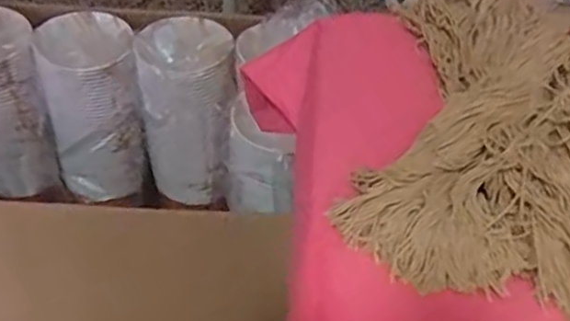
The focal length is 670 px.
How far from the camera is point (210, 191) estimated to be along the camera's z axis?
1298 mm

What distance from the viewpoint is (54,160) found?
1.258 m

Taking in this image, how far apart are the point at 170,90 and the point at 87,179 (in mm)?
278

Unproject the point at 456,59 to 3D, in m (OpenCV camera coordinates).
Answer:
(0.147, -0.085, 0.593)

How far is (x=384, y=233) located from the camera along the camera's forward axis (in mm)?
457

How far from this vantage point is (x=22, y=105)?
1170mm

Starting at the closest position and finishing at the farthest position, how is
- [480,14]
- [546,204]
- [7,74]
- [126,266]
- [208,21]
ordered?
[546,204]
[480,14]
[126,266]
[7,74]
[208,21]

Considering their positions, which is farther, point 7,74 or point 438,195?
point 7,74

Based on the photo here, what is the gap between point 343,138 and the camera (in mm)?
714

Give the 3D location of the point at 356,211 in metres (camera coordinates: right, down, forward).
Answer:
(0.049, 0.036, 0.466)

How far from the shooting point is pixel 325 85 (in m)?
0.696

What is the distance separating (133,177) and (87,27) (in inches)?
11.32

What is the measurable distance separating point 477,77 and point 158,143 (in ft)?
2.520

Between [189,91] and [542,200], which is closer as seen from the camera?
[542,200]

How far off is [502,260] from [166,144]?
869 millimetres

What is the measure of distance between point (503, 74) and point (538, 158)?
0.092m

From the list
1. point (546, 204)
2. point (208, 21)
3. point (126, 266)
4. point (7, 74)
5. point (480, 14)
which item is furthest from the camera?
point (208, 21)

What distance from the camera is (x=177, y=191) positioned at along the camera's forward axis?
1.298 meters

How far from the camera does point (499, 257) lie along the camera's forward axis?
43.6 cm

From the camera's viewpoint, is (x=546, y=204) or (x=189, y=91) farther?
(x=189, y=91)

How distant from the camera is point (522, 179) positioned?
1.471 ft

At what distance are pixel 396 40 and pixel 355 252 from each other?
0.955ft

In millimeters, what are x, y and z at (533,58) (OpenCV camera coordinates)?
(191, -77, 532)
